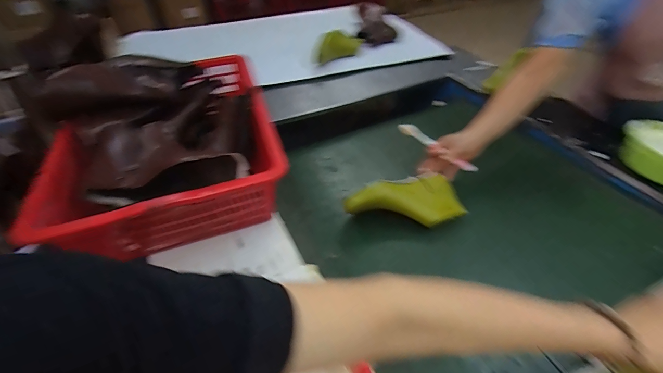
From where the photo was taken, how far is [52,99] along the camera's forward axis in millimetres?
568

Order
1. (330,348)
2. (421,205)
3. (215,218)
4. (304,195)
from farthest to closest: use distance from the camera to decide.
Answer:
1. (304,195)
2. (421,205)
3. (215,218)
4. (330,348)

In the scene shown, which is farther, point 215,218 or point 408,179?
point 408,179

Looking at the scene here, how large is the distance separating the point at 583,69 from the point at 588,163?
26.6cm

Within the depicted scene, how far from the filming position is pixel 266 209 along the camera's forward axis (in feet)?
1.837

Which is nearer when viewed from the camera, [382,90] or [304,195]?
[304,195]

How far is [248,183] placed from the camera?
0.473 m

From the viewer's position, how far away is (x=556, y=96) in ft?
2.985

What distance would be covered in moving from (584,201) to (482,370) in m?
0.554

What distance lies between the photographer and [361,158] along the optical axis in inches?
32.19

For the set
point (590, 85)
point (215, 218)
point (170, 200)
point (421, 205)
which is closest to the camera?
point (170, 200)

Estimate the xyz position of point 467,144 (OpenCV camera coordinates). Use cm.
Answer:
(30.3, -9.3, 69.9)

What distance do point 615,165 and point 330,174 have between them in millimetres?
689

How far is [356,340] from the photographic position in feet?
0.761

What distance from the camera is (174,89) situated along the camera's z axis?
0.656 metres

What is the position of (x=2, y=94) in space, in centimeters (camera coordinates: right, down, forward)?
(-56.4, -15.8, 53.8)

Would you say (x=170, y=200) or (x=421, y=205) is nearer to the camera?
(x=170, y=200)

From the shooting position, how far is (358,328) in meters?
0.232

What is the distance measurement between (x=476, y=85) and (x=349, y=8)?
2.581 ft

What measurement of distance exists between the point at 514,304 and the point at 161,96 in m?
0.698

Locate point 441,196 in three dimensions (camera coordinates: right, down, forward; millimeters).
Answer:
(219, 20, 627)

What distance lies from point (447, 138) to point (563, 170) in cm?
35.7

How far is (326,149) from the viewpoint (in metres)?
0.829
